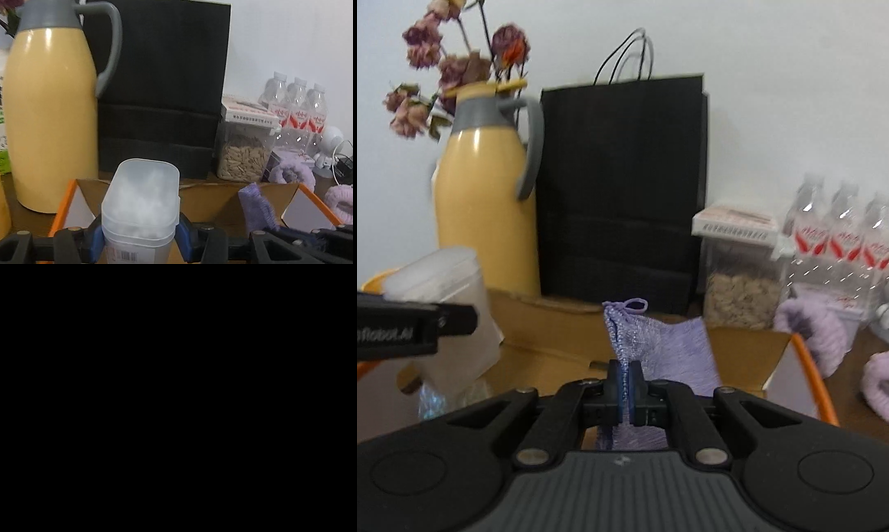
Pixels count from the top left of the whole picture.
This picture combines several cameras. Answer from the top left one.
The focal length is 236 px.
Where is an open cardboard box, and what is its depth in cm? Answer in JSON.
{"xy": [80, 202], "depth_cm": 26.8}
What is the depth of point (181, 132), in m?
0.411
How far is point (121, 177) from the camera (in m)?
0.139
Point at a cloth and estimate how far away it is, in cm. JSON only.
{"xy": [257, 208], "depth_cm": 19.5}
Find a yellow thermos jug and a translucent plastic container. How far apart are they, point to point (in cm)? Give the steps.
Yellow thermos jug: pixel (52, 114), depth ≈ 26.3 cm
Translucent plastic container: pixel (140, 202), depth ≈ 12.5 cm
Difference across the image ≈ 13.1 cm
Depth difference = 26.3 − 12.5 = 13.8 cm
Total distance = √(difference across the image² + depth difference²) = √(13.1² + 13.8²) = 19.0 cm
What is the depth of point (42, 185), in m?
0.295
